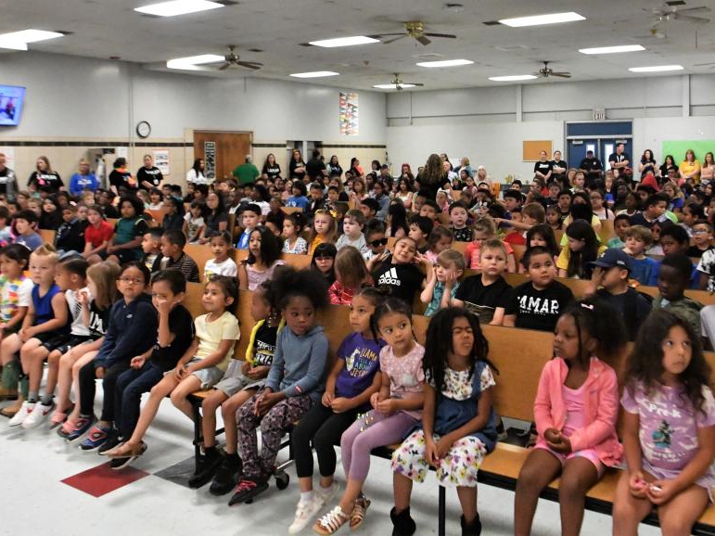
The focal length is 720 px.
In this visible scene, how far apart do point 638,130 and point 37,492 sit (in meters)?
16.7

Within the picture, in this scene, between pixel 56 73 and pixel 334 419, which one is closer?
pixel 334 419

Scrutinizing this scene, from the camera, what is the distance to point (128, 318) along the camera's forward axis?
13.2ft

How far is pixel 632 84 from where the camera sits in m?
17.3

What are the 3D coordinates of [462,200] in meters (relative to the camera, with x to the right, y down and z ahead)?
(1.15, -0.74, 7.90)

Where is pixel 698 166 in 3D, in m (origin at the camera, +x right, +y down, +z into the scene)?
(7.08, -2.11, 14.80)

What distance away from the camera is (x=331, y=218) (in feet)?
19.7

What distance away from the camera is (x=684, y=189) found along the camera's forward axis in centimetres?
1126

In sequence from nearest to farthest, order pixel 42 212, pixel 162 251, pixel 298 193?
pixel 162 251 → pixel 42 212 → pixel 298 193

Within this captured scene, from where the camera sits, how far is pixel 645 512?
7.67 ft

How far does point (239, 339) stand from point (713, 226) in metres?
3.48

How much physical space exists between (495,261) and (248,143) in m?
13.6

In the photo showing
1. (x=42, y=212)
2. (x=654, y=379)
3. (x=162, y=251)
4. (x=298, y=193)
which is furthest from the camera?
(x=298, y=193)

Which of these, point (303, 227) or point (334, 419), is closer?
point (334, 419)

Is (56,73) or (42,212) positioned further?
(56,73)

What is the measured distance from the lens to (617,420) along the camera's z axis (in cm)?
263

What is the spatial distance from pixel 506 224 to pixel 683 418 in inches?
180

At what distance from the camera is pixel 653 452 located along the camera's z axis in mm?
2430

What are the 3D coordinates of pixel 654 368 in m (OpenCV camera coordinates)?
(1.01, 0.34, 2.43)

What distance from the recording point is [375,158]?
20666 mm

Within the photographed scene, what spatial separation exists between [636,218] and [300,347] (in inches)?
160

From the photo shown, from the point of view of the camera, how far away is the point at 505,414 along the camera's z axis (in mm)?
3023

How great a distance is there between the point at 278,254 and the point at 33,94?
9414mm
